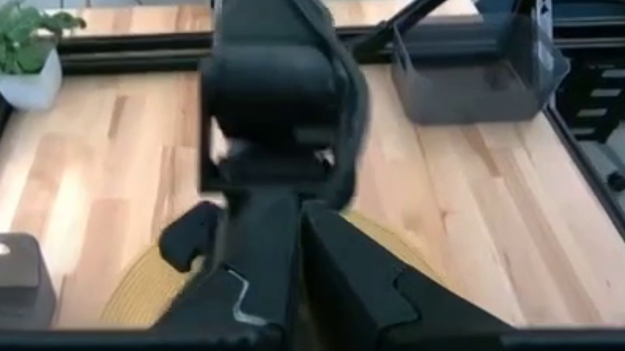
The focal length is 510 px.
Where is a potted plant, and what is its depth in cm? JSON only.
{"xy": [11, 55], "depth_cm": 61.4}
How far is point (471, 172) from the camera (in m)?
0.613
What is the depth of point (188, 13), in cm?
85.2
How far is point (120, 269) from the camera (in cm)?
52.6
